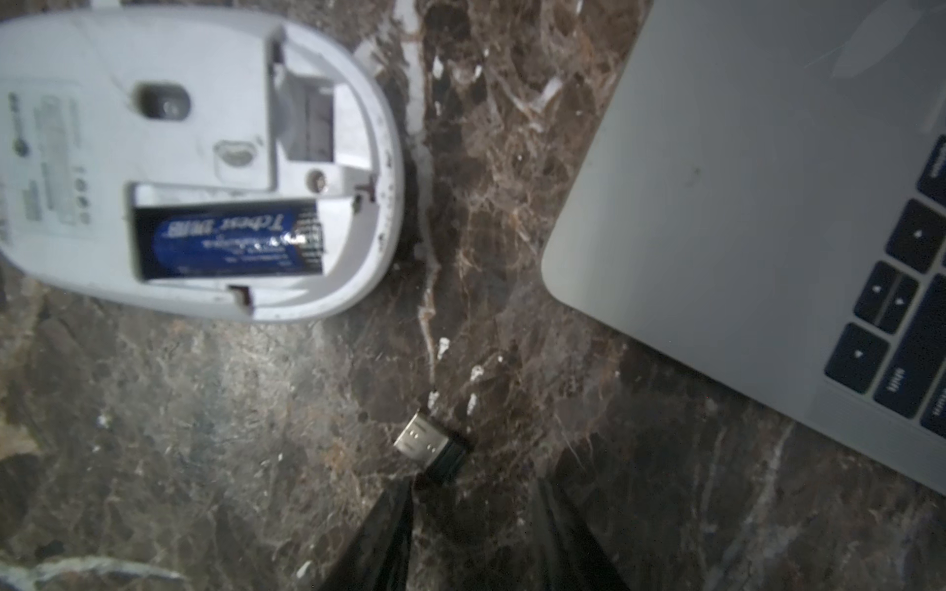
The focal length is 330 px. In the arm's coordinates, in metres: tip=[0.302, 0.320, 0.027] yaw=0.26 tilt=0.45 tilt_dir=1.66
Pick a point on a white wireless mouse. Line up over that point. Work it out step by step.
White wireless mouse: at (202, 165)
Going straight down, the gripper lands at: (468, 474)
Gap right in the image ~ -0.056 m
Gap up in the image ~ 0.077 m
Image right, in the arm's axes = (cos(yaw), sin(yaw)) = (cos(0.26), sin(0.26)) = (0.966, 0.257)
Image up, in the arm's axes = (-sin(yaw), cos(yaw)) = (-0.257, 0.966)
Move = gap right * image right + gap up * image up = -0.056 * (0.966, 0.257) + 0.077 * (-0.257, 0.966) = (-0.074, 0.060) m
New position = tip + move = (0.302, 0.320) + (-0.074, 0.060) = (0.228, 0.380) m
Length of the move = sqrt((-0.074)**2 + 0.060**2) = 0.095 m
Lined up already (within 0.02 m)? 0.095 >= 0.02, so no
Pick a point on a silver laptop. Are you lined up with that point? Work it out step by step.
Silver laptop: at (750, 232)
Going straight down, the gripper lands at: (468, 474)
Gap right in the image ~ 0.082 m
Gap up in the image ~ 0.071 m
Image right, in the arm's axes = (cos(yaw), sin(yaw)) = (cos(0.26), sin(0.26)) = (0.966, 0.257)
Image up, in the arm's axes = (-sin(yaw), cos(yaw)) = (-0.257, 0.966)
Move = gap right * image right + gap up * image up = 0.082 * (0.966, 0.257) + 0.071 * (-0.257, 0.966) = (0.061, 0.090) m
New position = tip + move = (0.302, 0.320) + (0.061, 0.090) = (0.363, 0.410) m
Length of the move = sqrt(0.061**2 + 0.090**2) = 0.109 m
Lined up (within 0.02 m)? 0.109 >= 0.02, so no
